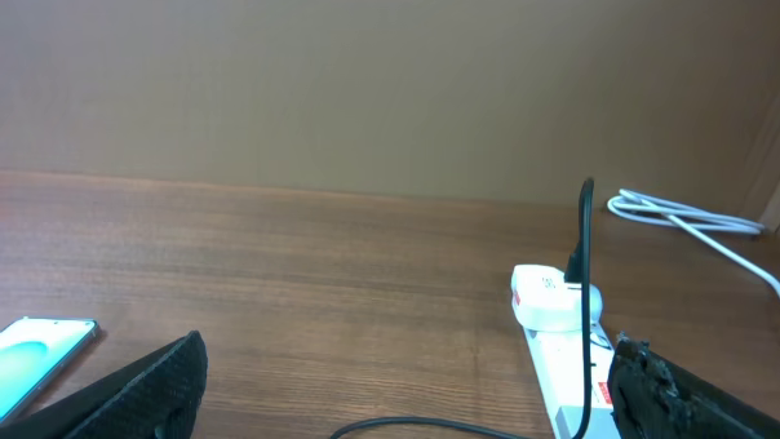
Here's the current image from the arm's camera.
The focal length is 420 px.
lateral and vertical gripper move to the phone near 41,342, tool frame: left 288 mm, then down 161 mm
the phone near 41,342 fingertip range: 374 mm
